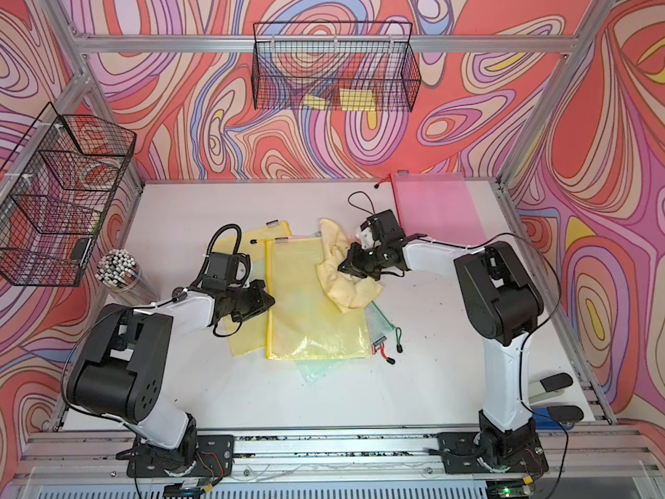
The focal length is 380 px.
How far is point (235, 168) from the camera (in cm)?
123.3
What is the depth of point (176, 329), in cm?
56.1
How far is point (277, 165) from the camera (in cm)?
122.2
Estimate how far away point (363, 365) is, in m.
0.868
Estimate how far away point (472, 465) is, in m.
0.736
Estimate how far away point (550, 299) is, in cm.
101.3
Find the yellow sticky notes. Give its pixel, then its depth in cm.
(352, 101), 84.5 cm
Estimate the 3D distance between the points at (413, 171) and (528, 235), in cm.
39.2
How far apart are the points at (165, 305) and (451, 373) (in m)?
0.641
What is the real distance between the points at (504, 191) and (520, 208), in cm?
8.5
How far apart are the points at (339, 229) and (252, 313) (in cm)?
36.3
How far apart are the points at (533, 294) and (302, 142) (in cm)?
77.1
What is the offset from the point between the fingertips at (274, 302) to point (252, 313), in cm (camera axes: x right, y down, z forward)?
-4.0, 0.3, -9.2
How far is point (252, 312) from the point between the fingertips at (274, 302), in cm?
10.2
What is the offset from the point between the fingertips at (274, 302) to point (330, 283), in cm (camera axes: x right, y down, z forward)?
14.0, -4.2, 3.7
